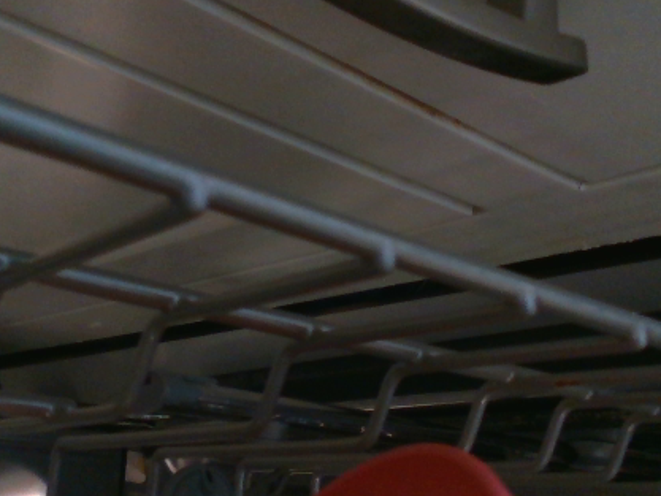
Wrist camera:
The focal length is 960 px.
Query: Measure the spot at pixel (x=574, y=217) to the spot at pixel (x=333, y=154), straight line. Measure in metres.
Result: roughly 0.097 metres
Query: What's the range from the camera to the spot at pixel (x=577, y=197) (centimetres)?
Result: Looks like 32.5 centimetres.
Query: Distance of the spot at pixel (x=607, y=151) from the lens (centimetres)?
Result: Close to 28.7 centimetres.
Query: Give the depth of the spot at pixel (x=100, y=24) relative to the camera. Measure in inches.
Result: It's roughly 9.1 inches from the lens.
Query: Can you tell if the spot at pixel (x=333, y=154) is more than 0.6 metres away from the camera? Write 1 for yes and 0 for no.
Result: 0
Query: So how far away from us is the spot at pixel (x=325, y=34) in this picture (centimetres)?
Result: Its depth is about 23.3 centimetres.
